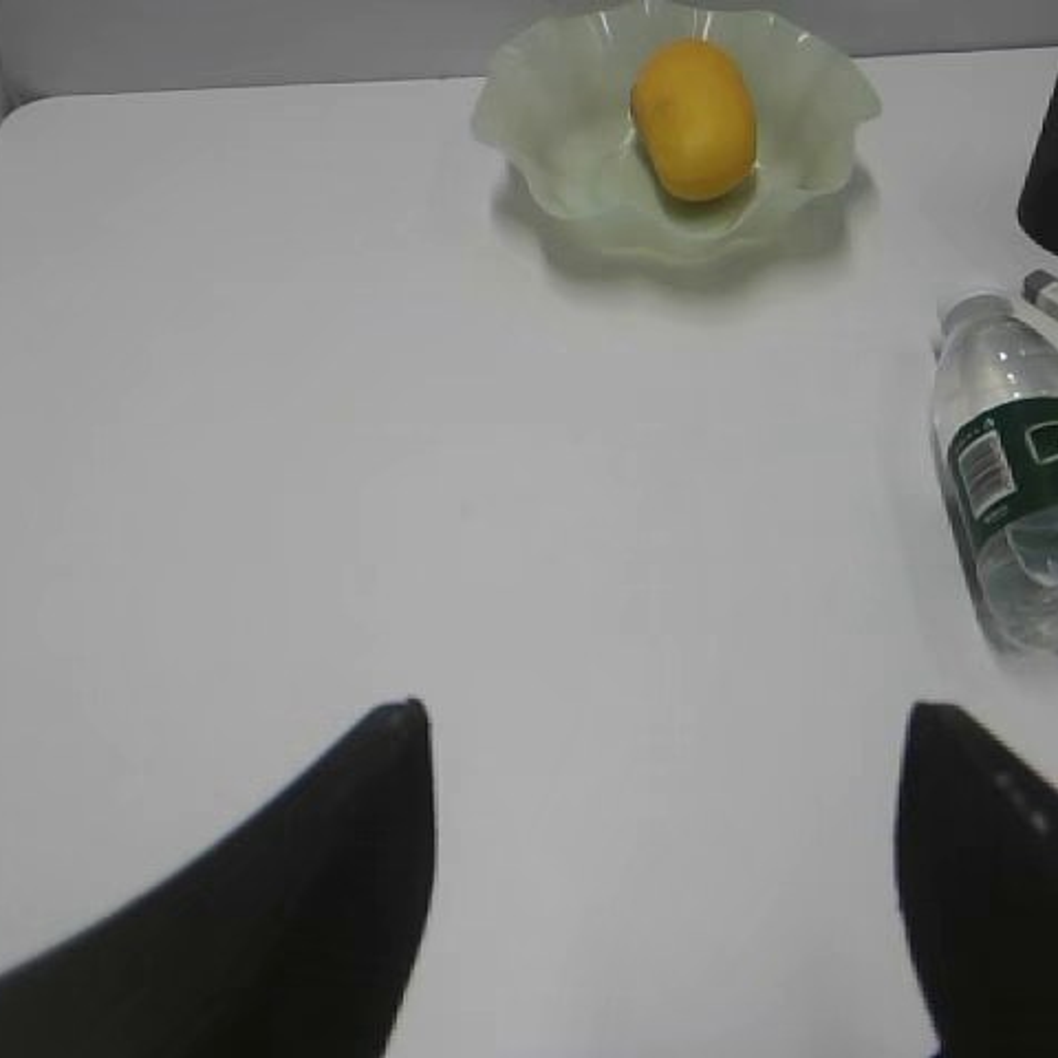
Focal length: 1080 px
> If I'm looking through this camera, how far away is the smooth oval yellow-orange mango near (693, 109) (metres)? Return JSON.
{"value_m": 0.563}
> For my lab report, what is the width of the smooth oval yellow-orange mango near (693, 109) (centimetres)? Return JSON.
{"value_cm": 6.1}
